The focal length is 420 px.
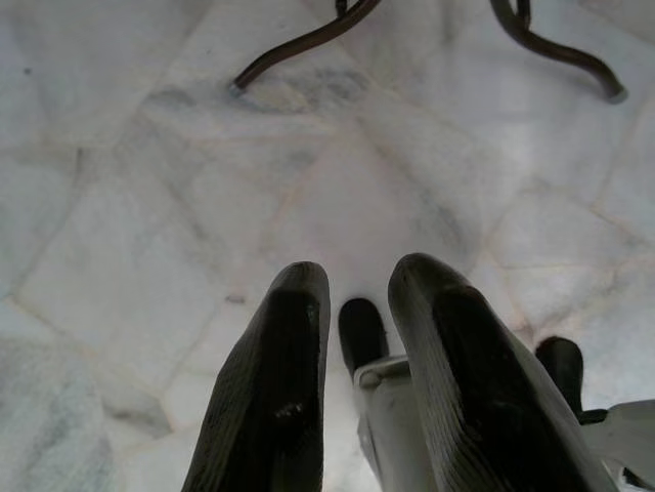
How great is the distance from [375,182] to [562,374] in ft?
1.279

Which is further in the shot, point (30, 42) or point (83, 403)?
point (30, 42)

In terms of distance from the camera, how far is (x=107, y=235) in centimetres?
69.4

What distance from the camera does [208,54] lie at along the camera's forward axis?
0.724 m

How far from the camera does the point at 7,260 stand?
698 mm

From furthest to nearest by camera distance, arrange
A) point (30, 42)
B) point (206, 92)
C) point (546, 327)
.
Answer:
1. point (30, 42)
2. point (206, 92)
3. point (546, 327)

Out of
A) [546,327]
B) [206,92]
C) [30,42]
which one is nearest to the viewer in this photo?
[546,327]

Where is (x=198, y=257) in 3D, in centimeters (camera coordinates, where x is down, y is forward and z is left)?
(1.7, 68.0, 21.7)

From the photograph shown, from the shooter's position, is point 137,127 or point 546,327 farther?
point 137,127

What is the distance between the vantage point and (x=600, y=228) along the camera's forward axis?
0.642m

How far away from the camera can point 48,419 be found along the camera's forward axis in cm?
66.0

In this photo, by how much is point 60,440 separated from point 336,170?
0.610 m

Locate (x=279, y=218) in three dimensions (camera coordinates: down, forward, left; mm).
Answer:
(-47, 679, 83)

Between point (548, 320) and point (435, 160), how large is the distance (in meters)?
0.301

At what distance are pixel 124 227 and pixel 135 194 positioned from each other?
5.8 centimetres

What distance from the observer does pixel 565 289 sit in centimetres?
63.5

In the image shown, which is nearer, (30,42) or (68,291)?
(68,291)

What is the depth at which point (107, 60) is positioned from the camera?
0.763 meters

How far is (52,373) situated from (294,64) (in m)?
0.644

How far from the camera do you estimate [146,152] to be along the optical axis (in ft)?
2.323

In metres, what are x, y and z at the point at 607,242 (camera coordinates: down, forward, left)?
(-0.008, 0.639, -0.425)

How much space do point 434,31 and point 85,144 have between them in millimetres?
632

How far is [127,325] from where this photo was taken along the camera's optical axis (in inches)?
26.46
